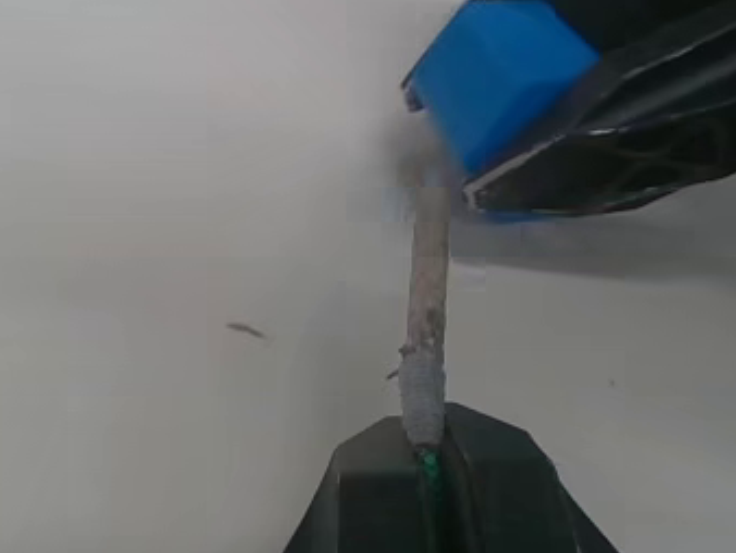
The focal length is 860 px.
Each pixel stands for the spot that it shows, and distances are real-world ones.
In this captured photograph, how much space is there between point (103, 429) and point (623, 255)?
0.101 metres

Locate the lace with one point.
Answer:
(423, 310)

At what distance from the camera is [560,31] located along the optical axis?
0.154 meters

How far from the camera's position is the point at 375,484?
73mm

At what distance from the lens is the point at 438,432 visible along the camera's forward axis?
3.41 inches

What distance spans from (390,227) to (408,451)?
82 millimetres

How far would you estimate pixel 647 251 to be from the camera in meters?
0.168

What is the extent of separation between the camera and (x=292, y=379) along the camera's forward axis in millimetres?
135

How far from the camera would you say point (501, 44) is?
0.148 m

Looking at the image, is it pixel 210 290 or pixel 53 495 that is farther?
pixel 210 290

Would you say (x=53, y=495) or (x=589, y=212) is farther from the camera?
(x=589, y=212)

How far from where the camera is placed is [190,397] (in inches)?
5.14

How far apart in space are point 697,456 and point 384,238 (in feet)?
0.215

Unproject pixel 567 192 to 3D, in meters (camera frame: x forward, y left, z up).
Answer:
(0.145, -0.033, 0.014)

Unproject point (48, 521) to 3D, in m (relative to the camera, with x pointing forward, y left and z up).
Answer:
(0.112, 0.043, -0.033)

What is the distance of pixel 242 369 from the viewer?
0.445 ft

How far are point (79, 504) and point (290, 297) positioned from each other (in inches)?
1.95
